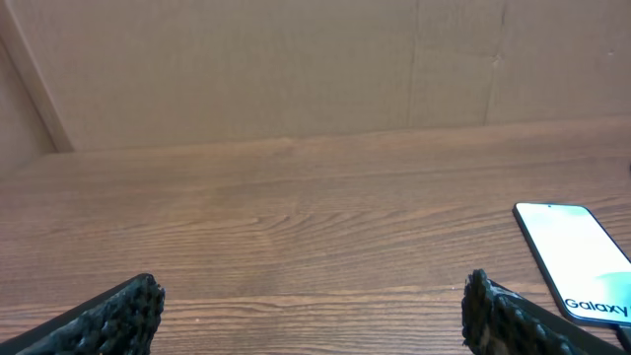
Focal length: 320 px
measured fingertip distance to the phone - 0.312 metres.
